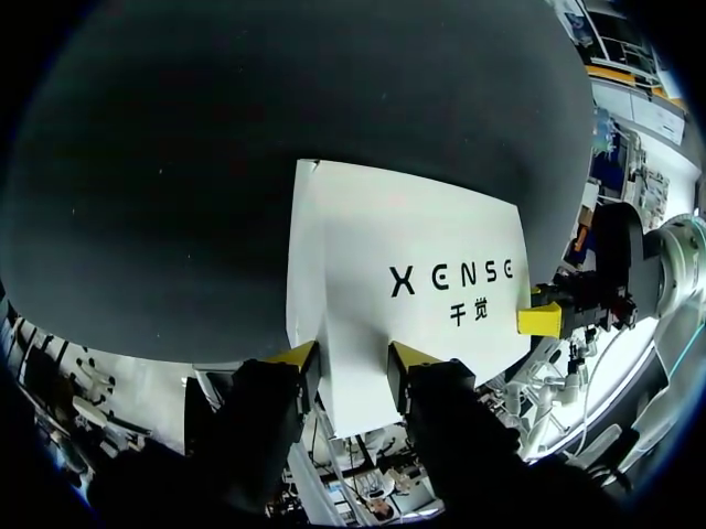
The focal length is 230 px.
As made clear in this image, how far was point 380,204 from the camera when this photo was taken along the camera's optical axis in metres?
0.109

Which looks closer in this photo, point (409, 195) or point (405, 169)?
point (409, 195)

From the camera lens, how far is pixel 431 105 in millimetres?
148

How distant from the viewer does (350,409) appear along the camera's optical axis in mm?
96

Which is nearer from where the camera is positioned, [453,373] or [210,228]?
[453,373]

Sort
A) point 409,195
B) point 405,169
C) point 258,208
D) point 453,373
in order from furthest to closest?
point 405,169, point 258,208, point 409,195, point 453,373

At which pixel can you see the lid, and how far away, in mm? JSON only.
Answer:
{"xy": [408, 277], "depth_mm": 114}

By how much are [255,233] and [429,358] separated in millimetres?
131

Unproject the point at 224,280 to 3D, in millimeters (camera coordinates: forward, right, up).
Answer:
(155, -97, -16)

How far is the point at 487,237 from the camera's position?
14.5 centimetres

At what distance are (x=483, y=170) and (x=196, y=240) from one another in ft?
0.848

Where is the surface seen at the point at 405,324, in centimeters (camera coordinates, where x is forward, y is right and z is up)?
(11.2, 2.5, -3.3)

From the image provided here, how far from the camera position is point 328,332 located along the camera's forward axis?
0.096 meters

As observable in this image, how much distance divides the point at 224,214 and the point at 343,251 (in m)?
0.092

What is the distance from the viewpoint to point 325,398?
0.334ft

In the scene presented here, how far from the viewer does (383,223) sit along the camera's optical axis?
110mm

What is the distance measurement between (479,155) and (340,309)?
0.197m

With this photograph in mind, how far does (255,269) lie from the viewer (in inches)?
6.33
